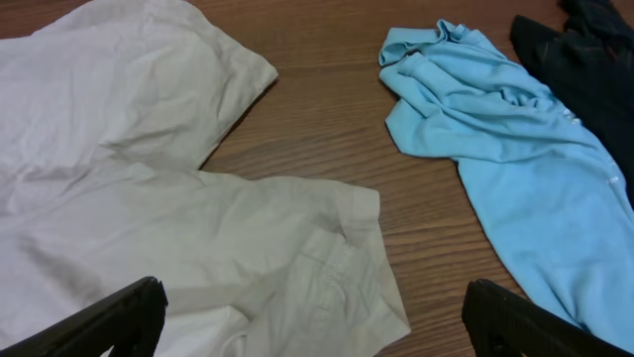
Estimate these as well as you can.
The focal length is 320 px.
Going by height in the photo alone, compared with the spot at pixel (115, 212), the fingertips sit lower.
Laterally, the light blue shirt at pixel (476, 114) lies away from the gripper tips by 178 millimeters to the right.
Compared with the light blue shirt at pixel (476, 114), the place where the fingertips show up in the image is lower.
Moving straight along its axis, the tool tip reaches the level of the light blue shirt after 279 millimeters.
